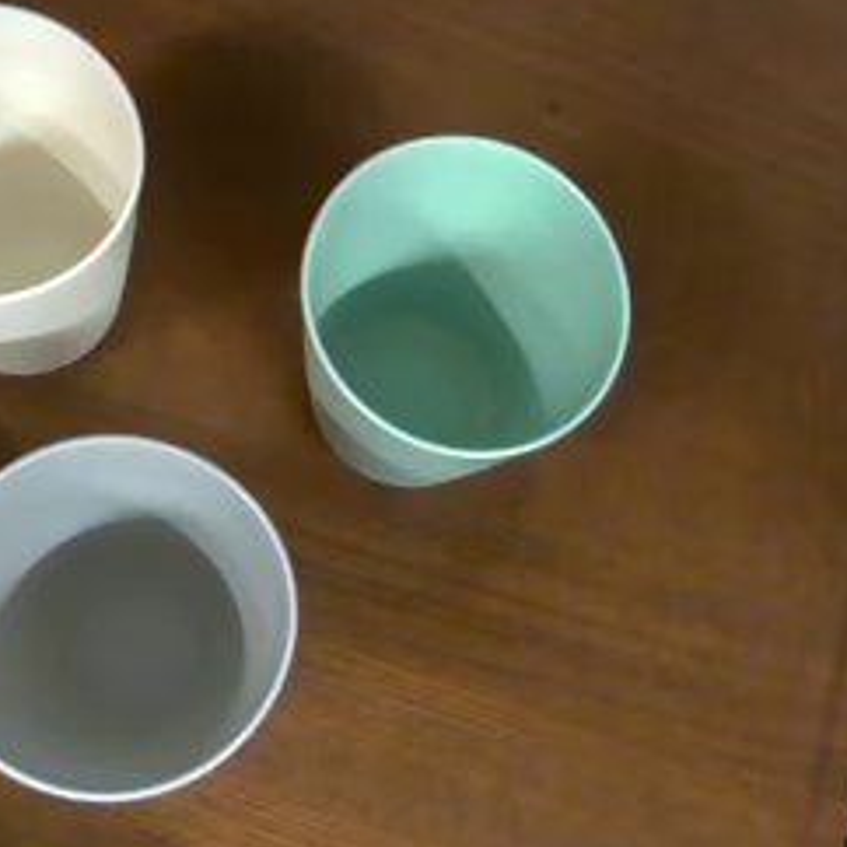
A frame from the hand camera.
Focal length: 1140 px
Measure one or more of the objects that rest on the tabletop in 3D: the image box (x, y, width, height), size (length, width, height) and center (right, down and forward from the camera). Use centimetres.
- green cup: [301, 136, 329, 350]; [8.1, 7.5, 8.3]; [0.4, -1.8, 30.9] cm

